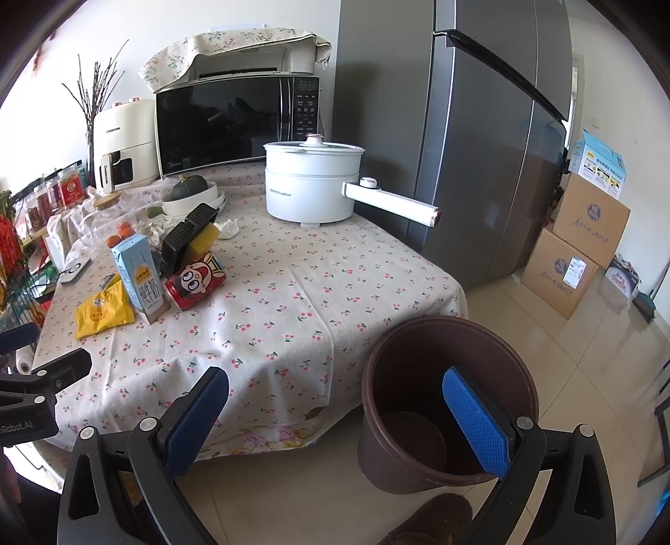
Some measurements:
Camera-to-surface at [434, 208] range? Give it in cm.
approximately 43.2 centimetres
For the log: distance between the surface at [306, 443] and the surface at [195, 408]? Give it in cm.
approximately 35.8 centimetres
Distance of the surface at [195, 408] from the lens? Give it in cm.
approximately 7.6 centimetres
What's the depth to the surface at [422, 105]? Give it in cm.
approximately 47.0 centimetres
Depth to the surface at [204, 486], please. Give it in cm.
approximately 36.9 centimetres
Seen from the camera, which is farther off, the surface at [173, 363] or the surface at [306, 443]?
the surface at [306, 443]
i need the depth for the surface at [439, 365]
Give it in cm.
approximately 43.4 centimetres
